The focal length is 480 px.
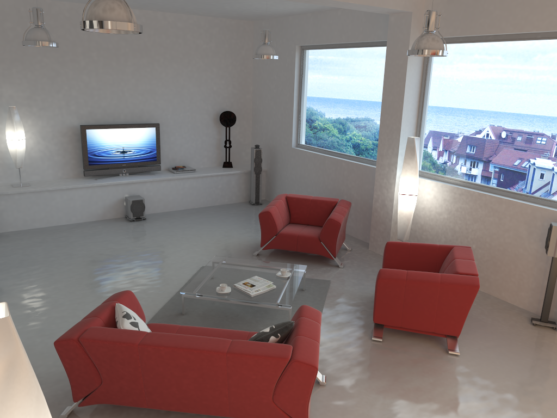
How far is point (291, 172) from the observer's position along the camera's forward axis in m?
9.09

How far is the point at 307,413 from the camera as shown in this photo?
325 cm

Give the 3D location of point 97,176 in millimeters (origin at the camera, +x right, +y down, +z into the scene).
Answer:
(-3197, -582, 8527)

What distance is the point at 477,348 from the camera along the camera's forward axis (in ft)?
15.2

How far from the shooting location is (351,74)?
759cm

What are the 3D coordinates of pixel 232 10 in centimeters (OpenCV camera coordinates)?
(-76, -330, 800)

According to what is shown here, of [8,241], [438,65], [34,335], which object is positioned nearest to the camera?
[34,335]

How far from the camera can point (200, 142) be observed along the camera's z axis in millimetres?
9569

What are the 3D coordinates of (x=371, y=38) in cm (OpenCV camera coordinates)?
(135, -246, 697)

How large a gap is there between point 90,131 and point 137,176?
1113 millimetres

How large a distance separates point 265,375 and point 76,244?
4899 mm

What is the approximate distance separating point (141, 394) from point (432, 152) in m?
4.79

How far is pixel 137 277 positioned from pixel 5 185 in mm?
3335

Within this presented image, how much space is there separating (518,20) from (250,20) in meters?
5.61

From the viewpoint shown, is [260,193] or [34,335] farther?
[260,193]

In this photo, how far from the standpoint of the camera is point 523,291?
549 centimetres

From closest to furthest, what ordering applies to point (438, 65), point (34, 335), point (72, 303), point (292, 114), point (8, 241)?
point (34, 335) → point (72, 303) → point (438, 65) → point (8, 241) → point (292, 114)

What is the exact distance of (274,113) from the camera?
9.32 meters

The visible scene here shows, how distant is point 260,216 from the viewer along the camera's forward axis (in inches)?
262

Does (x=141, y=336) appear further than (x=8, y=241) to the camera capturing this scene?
No

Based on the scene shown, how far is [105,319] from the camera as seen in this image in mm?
3586

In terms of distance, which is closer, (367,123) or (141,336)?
(141,336)

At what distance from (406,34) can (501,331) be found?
3769mm
